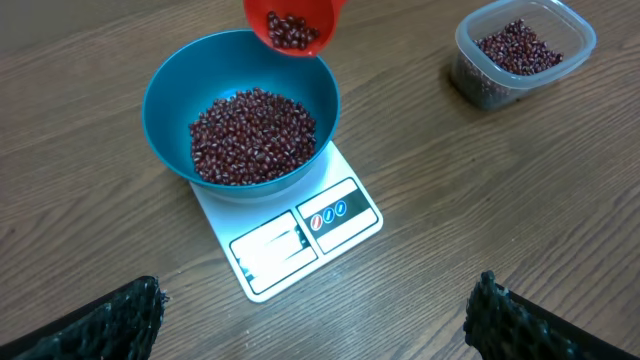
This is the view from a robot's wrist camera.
[request] Does the ray from the fingers go within 2 in of the blue bowl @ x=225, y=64?
Options: Yes | No
[reply] No
[request] How much higher or lower than the tool line is the orange-red scoop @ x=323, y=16, as seen by the wrist camera?
Options: up: 3.0 in | down: 3.0 in
[reply] up: 3.0 in
[request] What's the approach-axis offset to the orange-red scoop from the fingertips?
Options: 6.8 in | 9.6 in
[reply] 6.8 in
[request] how far in front of the tool tip is the scale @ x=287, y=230, along the approach
Options: 3.8 in | 7.5 in
[reply] 7.5 in
[request] Tell me which way, left or right, the TCP should go for the scale.
Options: right | left
[reply] left
[request] How far should the end effector advance along its axis to be level with the blue bowl?
Options: 15.8 in | 11.0 in
[reply] 11.0 in
